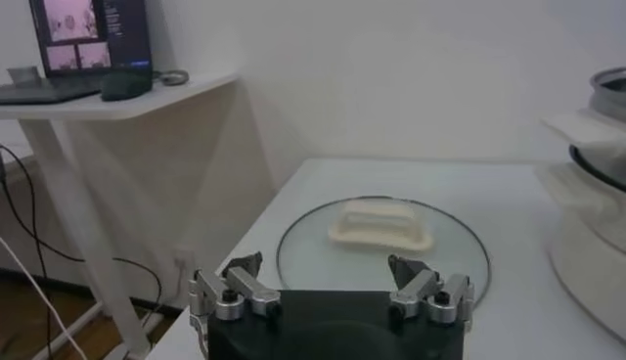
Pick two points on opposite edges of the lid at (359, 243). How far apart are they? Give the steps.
Real span ~ 28.4 cm
Opposite edges: (282, 238), (486, 253)
Span in the image = sqrt((486 - 282)**2 + (253 - 238)**2) = 205 px
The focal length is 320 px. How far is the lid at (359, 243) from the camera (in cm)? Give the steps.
Depth = focal length * real span / span in the image = 320 * 28.4 / 205 = 44.3 cm
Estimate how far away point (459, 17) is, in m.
0.580
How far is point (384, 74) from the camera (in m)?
0.658
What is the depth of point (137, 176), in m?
0.998
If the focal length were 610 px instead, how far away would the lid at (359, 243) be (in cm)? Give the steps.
Depth = focal length * real span / span in the image = 610 * 28.4 / 205 = 84.5 cm
